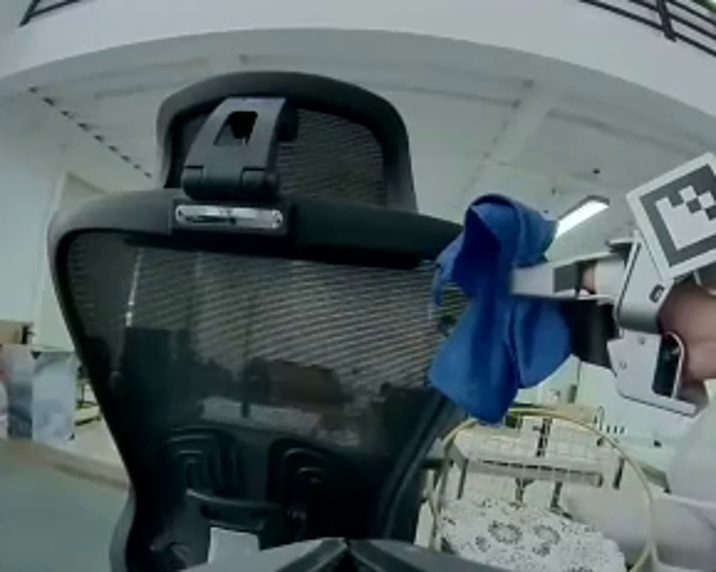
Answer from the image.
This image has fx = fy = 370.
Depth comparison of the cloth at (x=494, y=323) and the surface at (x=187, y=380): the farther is the surface at (x=187, y=380).
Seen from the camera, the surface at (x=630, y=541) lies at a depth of 79.1cm.
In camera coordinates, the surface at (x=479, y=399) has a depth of 33.5cm.
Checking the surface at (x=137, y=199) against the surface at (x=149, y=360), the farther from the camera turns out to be the surface at (x=149, y=360).
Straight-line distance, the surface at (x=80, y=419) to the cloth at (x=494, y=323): 409.0cm.
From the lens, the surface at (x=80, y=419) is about 298.9cm away.
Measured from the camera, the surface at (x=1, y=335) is 233.3cm away.
